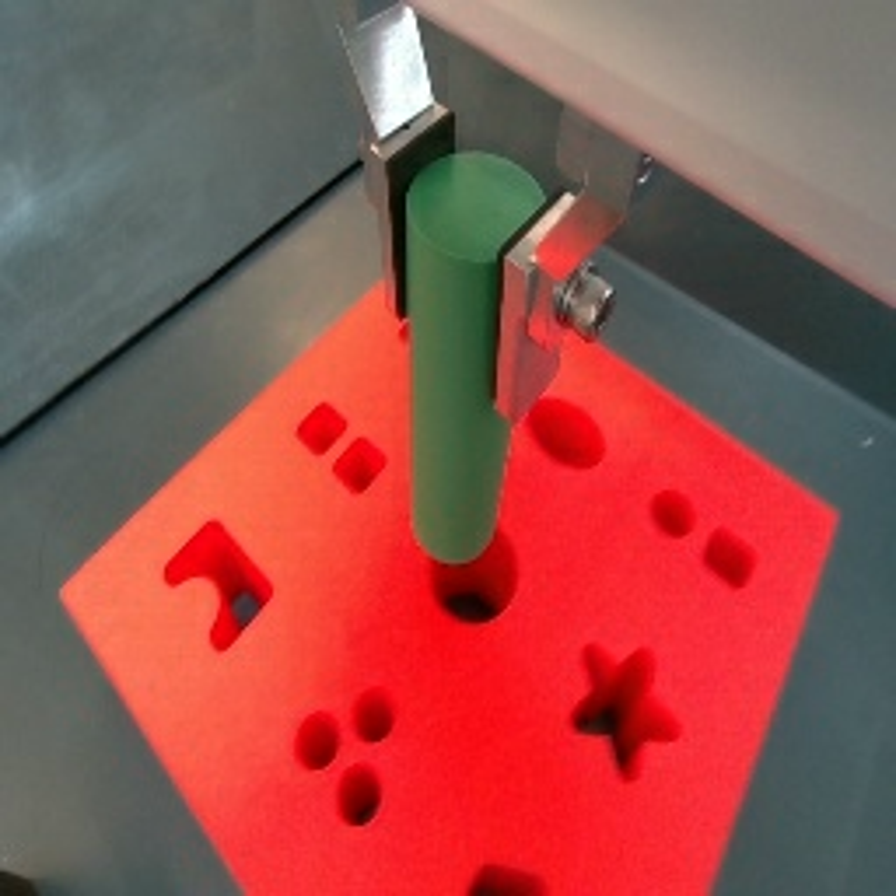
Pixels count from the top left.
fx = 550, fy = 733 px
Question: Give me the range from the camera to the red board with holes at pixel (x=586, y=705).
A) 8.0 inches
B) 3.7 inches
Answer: A) 8.0 inches

